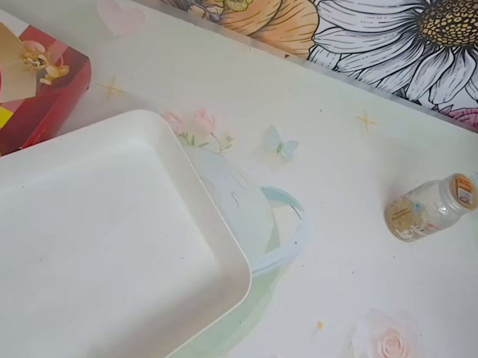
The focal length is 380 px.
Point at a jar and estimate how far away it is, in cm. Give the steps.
Position in the image: (438, 202)
Edge pixels: (388, 228), (474, 186)
Size in the image = √((474 - 388)² + (228 - 186)²) = 96 px
Real size ≈ 10.3 cm
Distance = focal length × real size / size in the image = 380 × 10.3 / 96 = 40.8 cm
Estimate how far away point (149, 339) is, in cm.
30.9
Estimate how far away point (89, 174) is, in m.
0.34
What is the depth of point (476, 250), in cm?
50.4
